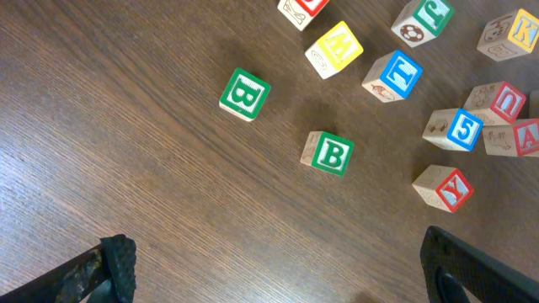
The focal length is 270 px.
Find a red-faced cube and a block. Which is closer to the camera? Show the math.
Red-faced cube: at (442, 186), depth ≈ 24.1 cm
Block: at (338, 49), depth ≈ 21.5 cm
Depths: 21.5 < 24.1
Closer to the camera: block
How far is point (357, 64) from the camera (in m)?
0.251
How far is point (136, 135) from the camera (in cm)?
22.2
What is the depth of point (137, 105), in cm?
22.1
